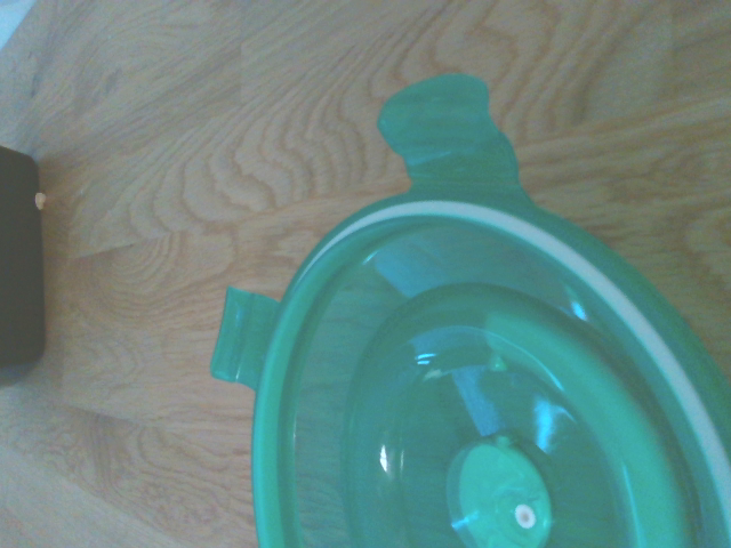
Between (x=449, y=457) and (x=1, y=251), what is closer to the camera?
(x=449, y=457)

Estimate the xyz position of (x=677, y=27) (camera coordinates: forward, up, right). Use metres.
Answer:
(0.154, 0.053, 0.068)

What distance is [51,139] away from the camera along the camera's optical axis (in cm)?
55.4

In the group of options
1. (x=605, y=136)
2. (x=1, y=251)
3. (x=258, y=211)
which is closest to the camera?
(x=605, y=136)

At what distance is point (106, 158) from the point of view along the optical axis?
17.72 inches

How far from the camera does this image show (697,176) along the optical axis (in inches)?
5.90

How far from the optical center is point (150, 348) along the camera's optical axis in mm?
380

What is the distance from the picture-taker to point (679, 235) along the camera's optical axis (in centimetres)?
15.2

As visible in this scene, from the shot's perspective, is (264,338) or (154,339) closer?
(264,338)

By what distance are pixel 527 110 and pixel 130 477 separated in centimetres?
31.3

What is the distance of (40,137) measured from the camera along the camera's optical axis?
0.58m

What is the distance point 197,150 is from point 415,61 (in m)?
0.16

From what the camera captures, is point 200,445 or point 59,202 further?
point 59,202

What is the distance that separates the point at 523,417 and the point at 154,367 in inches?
9.93

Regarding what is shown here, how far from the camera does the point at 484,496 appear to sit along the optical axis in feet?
0.60

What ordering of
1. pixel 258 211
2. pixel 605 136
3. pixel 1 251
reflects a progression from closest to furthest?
pixel 605 136 < pixel 258 211 < pixel 1 251

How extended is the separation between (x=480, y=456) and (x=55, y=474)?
41.9cm

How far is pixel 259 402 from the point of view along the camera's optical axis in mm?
222

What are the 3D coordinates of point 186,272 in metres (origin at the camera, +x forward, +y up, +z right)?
(0.349, -0.002, -0.091)

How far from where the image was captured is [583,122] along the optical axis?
0.17 m

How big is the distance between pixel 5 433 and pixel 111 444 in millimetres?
278

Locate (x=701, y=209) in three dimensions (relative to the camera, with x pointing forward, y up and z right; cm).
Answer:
(14.9, 1.2, 7.1)
